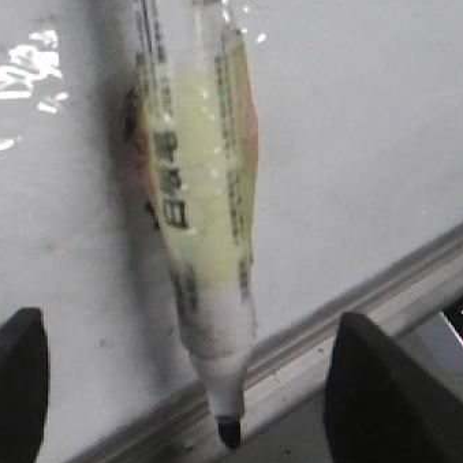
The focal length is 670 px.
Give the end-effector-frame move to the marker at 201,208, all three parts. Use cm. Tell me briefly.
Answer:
0.2 centimeters right, 2.2 centimeters up and 1.4 centimeters forward in the hand's frame.
